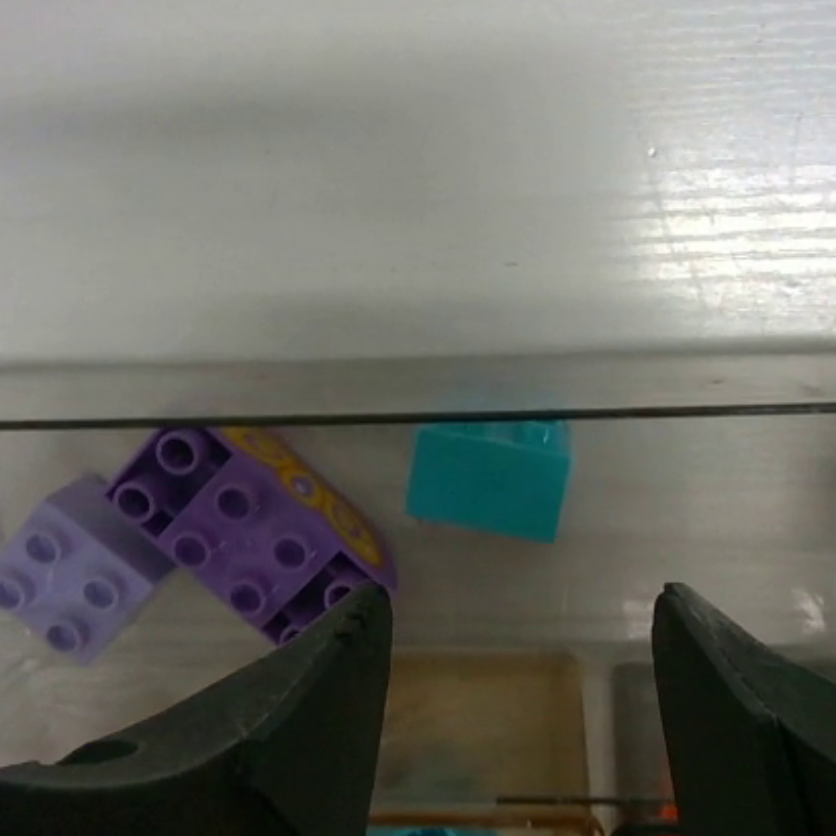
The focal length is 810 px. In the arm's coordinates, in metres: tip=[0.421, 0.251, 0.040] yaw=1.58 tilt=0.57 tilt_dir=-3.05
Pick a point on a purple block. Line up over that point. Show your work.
Purple block: at (74, 573)
Where the gripper would land: (534, 514)
Offset right in the image: about -0.105 m
Offset up in the image: about -0.008 m
Image right, in the arm's axes = (cos(yaw), sin(yaw)) = (cos(1.58), sin(1.58)) = (-0.009, 1.000)
Image up, in the arm's axes = (-sin(yaw), cos(yaw)) = (-1.000, -0.009)
Move = offset right * image right + offset up * image up = -0.105 * (-0.009, 1.000) + (-0.008) * (-1.000, -0.009) = (0.009, -0.105) m
New position = tip + move = (0.421, 0.251) + (0.009, -0.105) = (0.430, 0.146) m
Distance to move = sqrt(0.009^2 + (-0.105)^2) = 0.105 m
Lined up before moving (within 0.02 m)? 0.105 >= 0.02, so no
